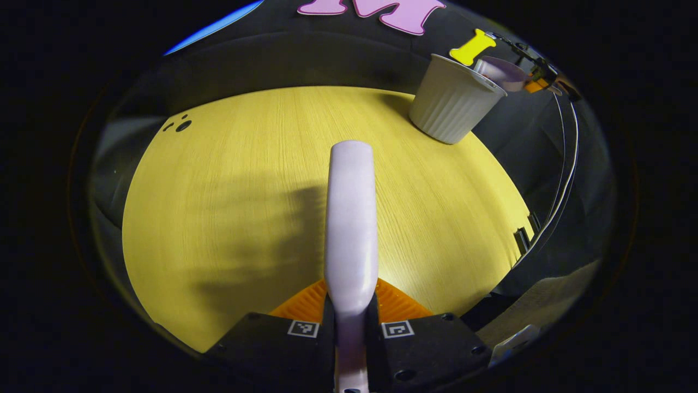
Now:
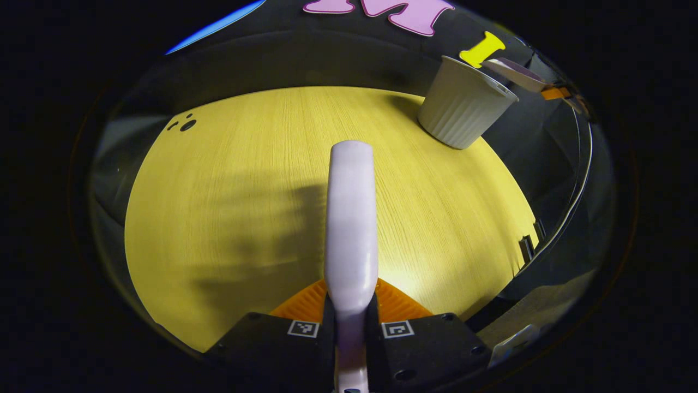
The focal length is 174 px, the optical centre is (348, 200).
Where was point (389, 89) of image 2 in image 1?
[380, 88]
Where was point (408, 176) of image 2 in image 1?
[400, 171]
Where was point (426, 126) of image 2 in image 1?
[417, 122]
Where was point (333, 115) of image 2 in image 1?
[326, 114]
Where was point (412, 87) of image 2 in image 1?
[403, 85]
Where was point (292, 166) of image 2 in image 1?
[287, 164]
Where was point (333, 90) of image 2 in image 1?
[325, 90]
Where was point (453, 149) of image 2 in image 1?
[444, 144]
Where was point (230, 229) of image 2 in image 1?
[228, 226]
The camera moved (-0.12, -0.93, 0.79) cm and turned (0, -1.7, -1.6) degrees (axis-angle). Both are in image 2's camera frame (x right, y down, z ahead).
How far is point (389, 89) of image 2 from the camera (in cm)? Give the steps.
In image 1: (380, 88)
Lens distortion: too large to triangulate
Depth ≈ 47.8 cm
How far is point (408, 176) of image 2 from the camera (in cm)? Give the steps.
In image 1: (400, 171)
Lens distortion: small
Without the rotation = (400, 171) rotated by (0, 1.7, 1.6) degrees = (406, 172)
Disparity in y = 172 − 176 = -4 px, too small to triangulate
Depth ≈ 30.9 cm
